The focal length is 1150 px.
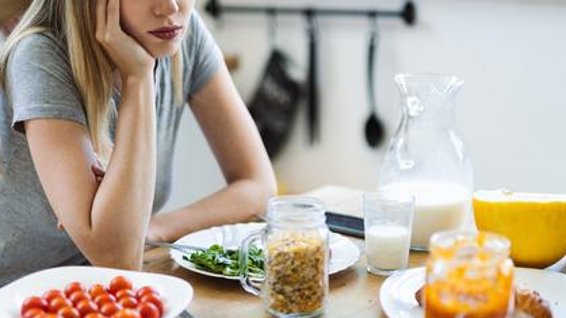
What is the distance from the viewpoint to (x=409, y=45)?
304 centimetres

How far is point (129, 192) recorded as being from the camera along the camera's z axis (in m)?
1.70

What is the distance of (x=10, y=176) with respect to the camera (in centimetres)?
187

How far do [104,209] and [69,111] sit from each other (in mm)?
177

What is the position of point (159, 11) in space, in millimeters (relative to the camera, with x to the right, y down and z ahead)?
(-192, -228, 1787)

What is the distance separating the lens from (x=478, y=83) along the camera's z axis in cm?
293

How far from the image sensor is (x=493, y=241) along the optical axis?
48.0 inches

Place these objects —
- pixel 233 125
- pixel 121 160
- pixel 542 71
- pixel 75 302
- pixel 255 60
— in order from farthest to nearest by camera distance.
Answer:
pixel 255 60
pixel 542 71
pixel 233 125
pixel 121 160
pixel 75 302

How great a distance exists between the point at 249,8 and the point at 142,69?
1536 millimetres

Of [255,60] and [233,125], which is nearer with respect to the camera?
[233,125]

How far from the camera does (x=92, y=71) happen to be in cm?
182

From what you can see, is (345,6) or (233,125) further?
(345,6)

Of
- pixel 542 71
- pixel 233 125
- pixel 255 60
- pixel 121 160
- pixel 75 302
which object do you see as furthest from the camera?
pixel 255 60

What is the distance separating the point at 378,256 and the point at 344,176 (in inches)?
64.1

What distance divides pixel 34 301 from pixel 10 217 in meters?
0.50

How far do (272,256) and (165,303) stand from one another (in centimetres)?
14

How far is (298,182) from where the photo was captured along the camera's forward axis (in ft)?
10.9

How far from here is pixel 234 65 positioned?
3.37 metres

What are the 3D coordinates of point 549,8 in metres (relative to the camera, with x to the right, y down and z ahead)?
(0.64, -0.36, 2.78)

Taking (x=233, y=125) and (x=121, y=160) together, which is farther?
(x=233, y=125)

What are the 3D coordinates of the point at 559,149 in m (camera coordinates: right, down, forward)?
(0.68, -0.02, 2.83)

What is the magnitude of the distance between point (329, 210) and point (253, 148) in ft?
0.64

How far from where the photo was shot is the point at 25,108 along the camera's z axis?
1.76 meters
